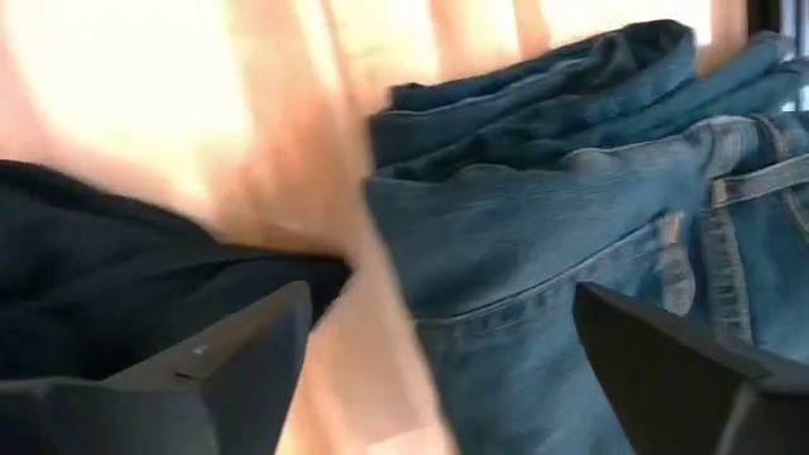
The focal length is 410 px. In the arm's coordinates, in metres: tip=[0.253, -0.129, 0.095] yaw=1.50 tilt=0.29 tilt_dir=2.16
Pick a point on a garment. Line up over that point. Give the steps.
Garment: pixel (121, 278)
Where the gripper would land: (405, 251)
Offset right in the picture ≈ -0.122 m
Offset up in the picture ≈ -0.019 m
Picture right, in the arm's axes = (cos(yaw), sin(yaw)) = (cos(1.50), sin(1.50)) = (0.071, 0.997)
Picture up, in the arm's axes = (-sin(yaw), cos(yaw)) = (-0.997, 0.071)
Move = offset right * picture right + offset up * picture up = -0.122 * (0.071, 0.997) + (-0.019) * (-0.997, 0.071) = (0.010, -0.123) m
Target = tip + move = (0.253, -0.129) + (0.010, -0.123) = (0.263, -0.252) m
Distance to move = sqrt(0.010^2 + (-0.123)^2) = 0.123 m
Lined up already (within 0.02 m)? 0.123 >= 0.02, so no
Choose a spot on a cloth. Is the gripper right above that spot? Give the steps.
Cloth: pixel (521, 214)
Where the gripper would land: (405, 251)
Offset right in the picture ≈ 0.044 m
Offset up in the picture ≈ 0.015 m
Picture right, in the arm's axes = (cos(yaw), sin(yaw)) = (cos(1.50), sin(1.50)) = (0.071, 0.997)
Picture up, in the arm's axes = (-sin(yaw), cos(yaw)) = (-0.997, 0.071)
Move = offset right * picture right + offset up * picture up = 0.044 * (0.071, 0.997) + 0.015 * (-0.997, 0.071) = (-0.012, 0.045) m
Target = tip + move = (0.253, -0.129) + (-0.012, 0.045) = (0.241, -0.084) m
Distance to move = sqrt((-0.012)^2 + 0.045^2) = 0.047 m
Lined up (within 0.02 m)? 0.047 >= 0.02, so no
